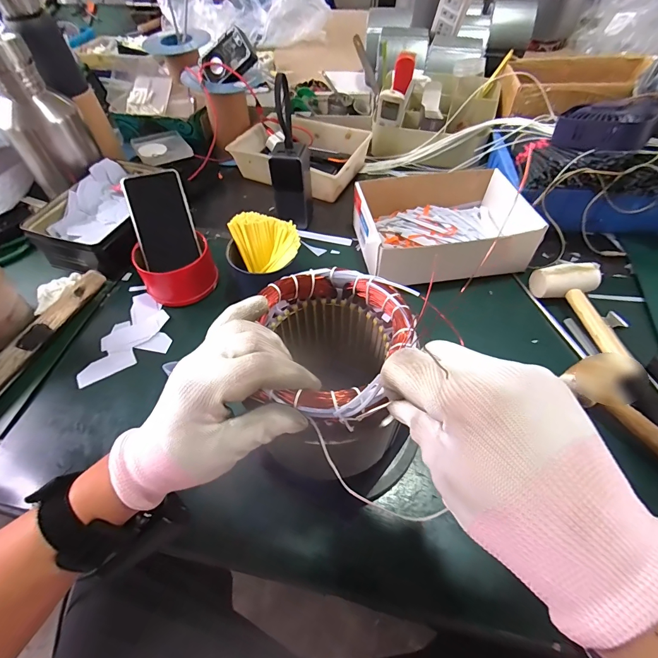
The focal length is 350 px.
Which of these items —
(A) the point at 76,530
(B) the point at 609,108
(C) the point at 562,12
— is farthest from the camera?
(C) the point at 562,12

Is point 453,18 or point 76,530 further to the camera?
point 453,18

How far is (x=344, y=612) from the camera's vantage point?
3.070 ft

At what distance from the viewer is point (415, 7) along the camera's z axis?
108.0 cm

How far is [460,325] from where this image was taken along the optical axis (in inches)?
19.63

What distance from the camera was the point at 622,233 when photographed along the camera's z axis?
592mm

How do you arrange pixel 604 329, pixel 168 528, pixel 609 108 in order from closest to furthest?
pixel 168 528 < pixel 604 329 < pixel 609 108

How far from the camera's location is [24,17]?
1.803 feet

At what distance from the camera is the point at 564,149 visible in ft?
1.763

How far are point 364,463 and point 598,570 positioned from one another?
0.695 ft

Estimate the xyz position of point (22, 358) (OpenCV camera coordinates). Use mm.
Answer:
(-384, 38, 442)

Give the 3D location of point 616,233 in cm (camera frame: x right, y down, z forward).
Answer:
(48.4, -16.0, 59.3)

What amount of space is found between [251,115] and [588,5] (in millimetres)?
1106

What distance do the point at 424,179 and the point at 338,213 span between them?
0.166m

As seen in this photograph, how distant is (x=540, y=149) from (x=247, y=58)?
1.783 ft

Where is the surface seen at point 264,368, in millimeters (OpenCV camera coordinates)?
(-40, 25, 222)

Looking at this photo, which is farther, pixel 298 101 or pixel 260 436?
pixel 298 101

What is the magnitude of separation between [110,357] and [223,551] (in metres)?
0.285

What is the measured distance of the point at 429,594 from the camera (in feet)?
1.066

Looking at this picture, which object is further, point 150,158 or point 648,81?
point 150,158

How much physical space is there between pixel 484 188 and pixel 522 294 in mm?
217

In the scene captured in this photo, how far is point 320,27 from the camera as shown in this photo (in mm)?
1132

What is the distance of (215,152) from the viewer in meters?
0.736
